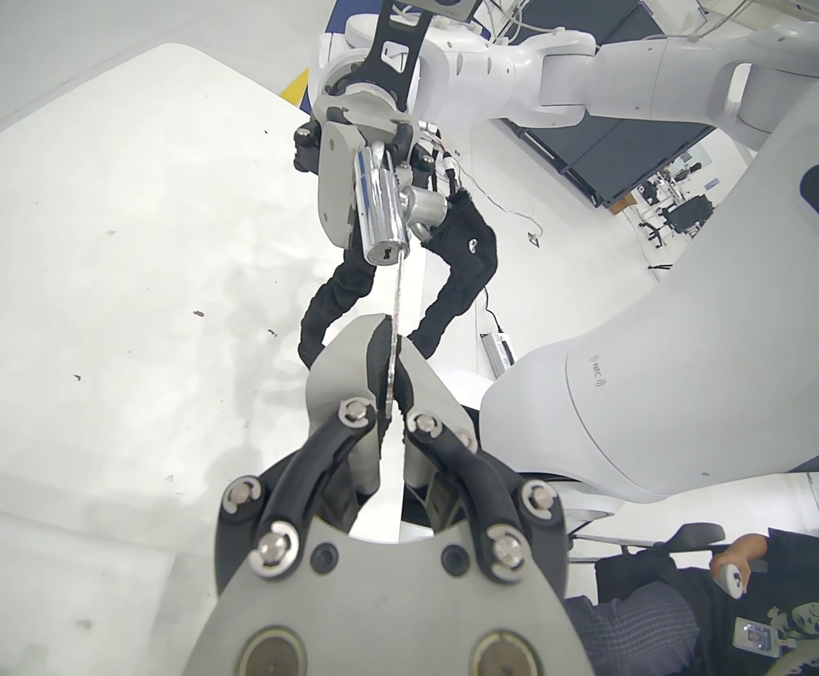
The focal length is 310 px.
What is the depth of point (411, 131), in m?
0.178
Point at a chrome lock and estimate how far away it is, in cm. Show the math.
Pixel: (381, 204)
Opposite edges: (366, 147), (388, 266)
Size in pixels = √((388 − 366)² + (266 − 147)²) = 121 px
Physical size ≈ 5.2 cm
Distance from the camera = focal length × physical size / size in pixels = 310 × 5.2 / 121 = 13.3 cm
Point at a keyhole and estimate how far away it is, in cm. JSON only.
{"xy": [387, 255], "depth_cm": 12.9}
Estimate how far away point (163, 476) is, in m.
0.261
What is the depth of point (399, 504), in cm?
35.9
